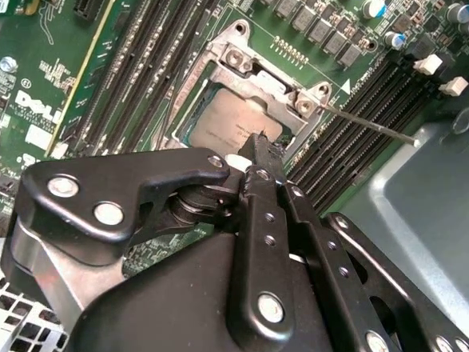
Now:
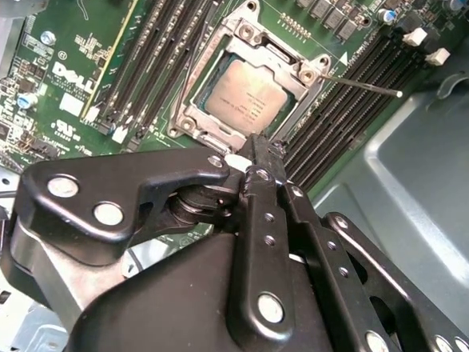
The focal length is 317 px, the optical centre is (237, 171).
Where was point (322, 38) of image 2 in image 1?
[321, 63]
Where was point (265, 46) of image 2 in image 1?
[256, 74]
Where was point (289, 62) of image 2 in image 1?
[284, 91]
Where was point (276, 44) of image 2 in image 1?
[268, 71]
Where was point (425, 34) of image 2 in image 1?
[440, 61]
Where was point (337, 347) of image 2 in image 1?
on the gripper
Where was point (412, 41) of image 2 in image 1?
[425, 69]
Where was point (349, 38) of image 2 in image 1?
[352, 65]
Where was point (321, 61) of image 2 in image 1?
[320, 89]
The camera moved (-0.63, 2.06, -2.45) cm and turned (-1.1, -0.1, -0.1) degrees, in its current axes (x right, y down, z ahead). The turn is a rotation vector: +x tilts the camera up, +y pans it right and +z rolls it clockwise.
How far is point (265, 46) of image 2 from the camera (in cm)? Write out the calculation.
Same point in image 1: (256, 74)
Lens distortion: small
Without the rotation = (256, 74) rotated by (1.1, 0.1, 0.1) degrees = (257, 67)
Disparity in y = 67 − 46 = 21 px
Pixels from centre = 67 − 171 = -104 px
Depth = (focal length × move down − pixels from centre × move ahead) ÷ disparity = (317 × 2.06 − (-104) × (-2.45)) ÷ 21 = (653.02 − 254.8) ÷ 21 = 398.22 ÷ 21 = 19.0 cm
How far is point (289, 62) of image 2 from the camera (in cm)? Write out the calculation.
Same point in image 1: (284, 91)
Lens distortion: small
Without the rotation = (284, 91) rotated by (1.1, 0.1, 0.1) degrees = (285, 85)
Disparity in y = 85 − 62 = 23 px
Pixels from centre = 85 − 171 = -86 px
Depth = (focal length × move down − pixels from centre × move ahead) ÷ disparity = (317 × 2.06 − (-86) × (-2.45)) ÷ 23 = (653.02 − 210.7) ÷ 23 = 442.32 ÷ 23 = 19.2 cm
